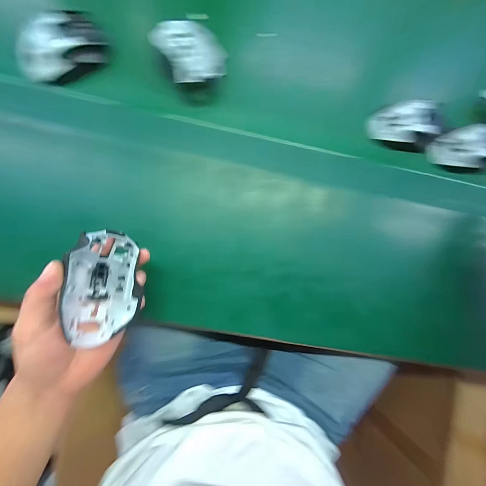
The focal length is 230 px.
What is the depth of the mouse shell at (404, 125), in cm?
35.7
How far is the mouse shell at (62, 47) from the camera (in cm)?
32.1
